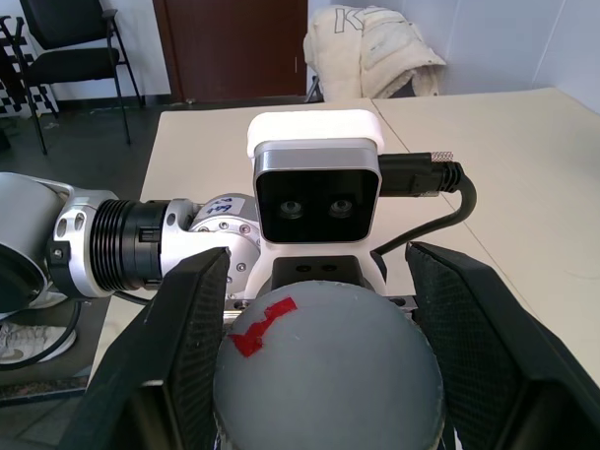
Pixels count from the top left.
Guess how far the grey lid @ [326, 376] is from the lens. I need it in mm.
Answer: 76
Guess how far the point at [150, 305] is from the lens. I need it in mm.
Answer: 73
Guess how far the point at [172, 218] is from the lens. I need it in mm.
Answer: 210
Guess how far the point at [326, 260] is from the lens. I need it in mm.
Answer: 153
Guess how far the point at [484, 252] is from the lens. I need it in mm.
Answer: 439
Guess how far the point at [420, 397] is from the lens. I need it in mm.
Answer: 75
How much farther off is the point at [183, 228] than the point at [455, 374], in mm?
Answer: 136
